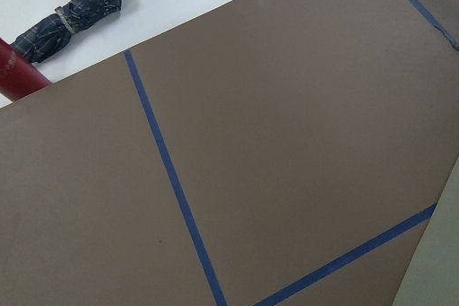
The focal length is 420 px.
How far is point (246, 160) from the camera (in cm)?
51.3
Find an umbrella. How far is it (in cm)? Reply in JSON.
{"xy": [47, 37], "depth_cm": 74.6}
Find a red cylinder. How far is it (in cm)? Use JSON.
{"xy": [12, 75], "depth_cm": 63.3}
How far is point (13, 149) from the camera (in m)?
0.559
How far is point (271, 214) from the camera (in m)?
0.478
